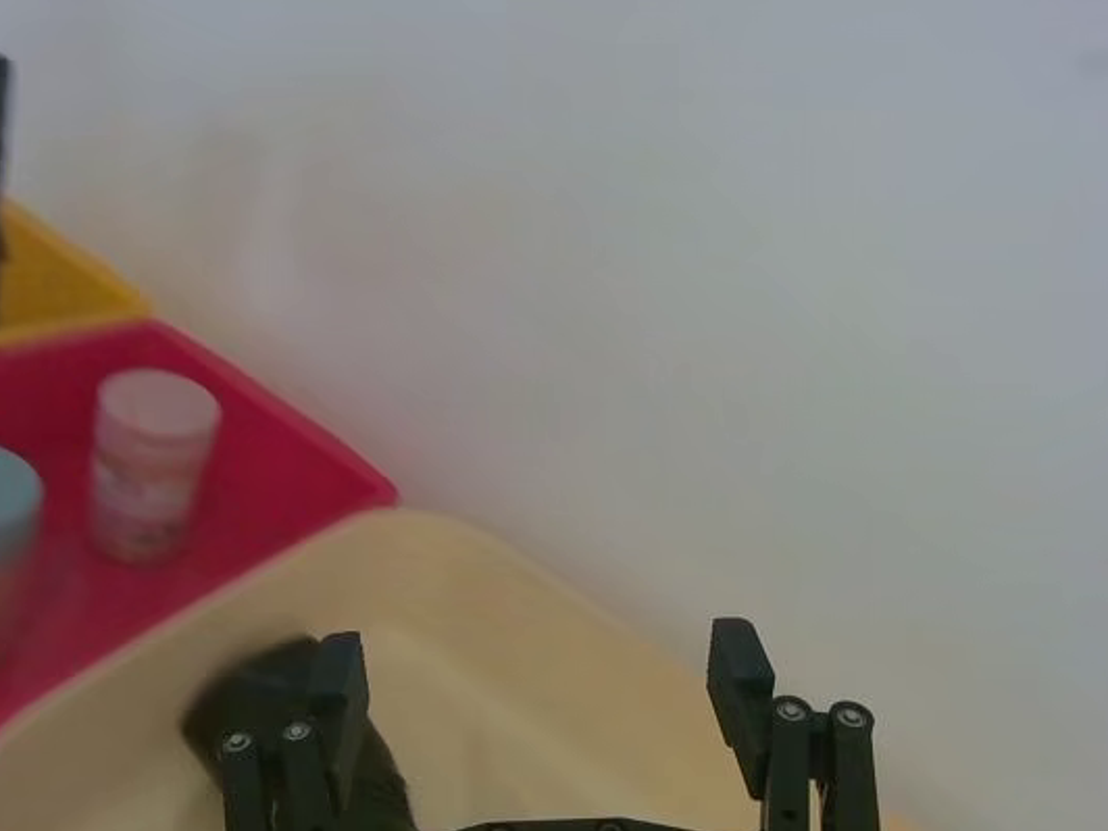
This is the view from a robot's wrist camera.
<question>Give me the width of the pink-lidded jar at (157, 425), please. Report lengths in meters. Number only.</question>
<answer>0.046</answer>
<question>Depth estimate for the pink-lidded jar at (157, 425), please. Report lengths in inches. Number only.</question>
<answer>13.5</answer>
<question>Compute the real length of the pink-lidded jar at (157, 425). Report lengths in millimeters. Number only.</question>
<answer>88</answer>
